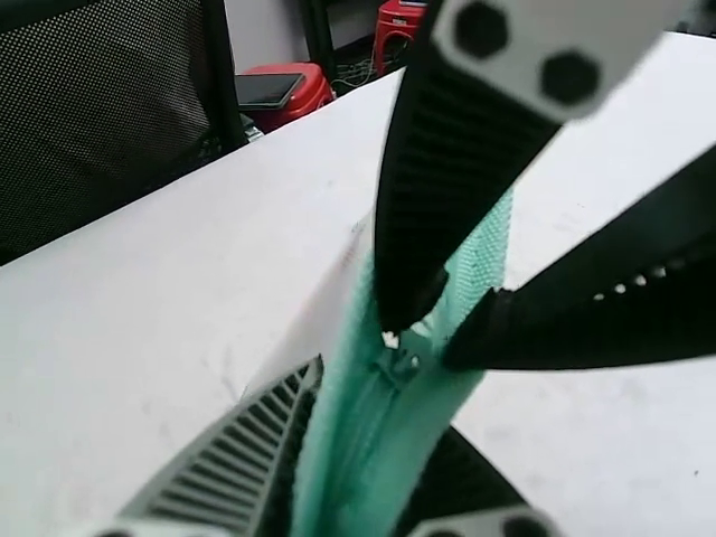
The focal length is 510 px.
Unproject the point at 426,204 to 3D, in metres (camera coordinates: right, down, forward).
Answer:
(0.015, -0.010, 0.092)

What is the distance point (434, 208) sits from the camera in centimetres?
9.2

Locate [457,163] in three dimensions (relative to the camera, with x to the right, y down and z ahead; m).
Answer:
(0.019, -0.016, 0.085)

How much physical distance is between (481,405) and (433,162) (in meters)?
0.204

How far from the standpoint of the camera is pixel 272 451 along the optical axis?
9.2 cm

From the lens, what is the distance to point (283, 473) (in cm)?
9.0

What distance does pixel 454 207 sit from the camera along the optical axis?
0.301ft

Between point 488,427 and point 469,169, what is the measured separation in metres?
0.198

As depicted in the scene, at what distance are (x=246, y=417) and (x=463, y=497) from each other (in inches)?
1.61

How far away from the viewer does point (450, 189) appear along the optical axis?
0.292ft

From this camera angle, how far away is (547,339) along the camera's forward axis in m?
0.101

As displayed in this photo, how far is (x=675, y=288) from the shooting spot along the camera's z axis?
85mm

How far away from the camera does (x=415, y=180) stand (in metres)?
0.088

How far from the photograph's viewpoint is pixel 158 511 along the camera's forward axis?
0.242 feet

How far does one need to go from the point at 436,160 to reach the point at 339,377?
0.161 feet

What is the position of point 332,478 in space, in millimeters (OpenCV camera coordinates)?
(-3, 43, 100)
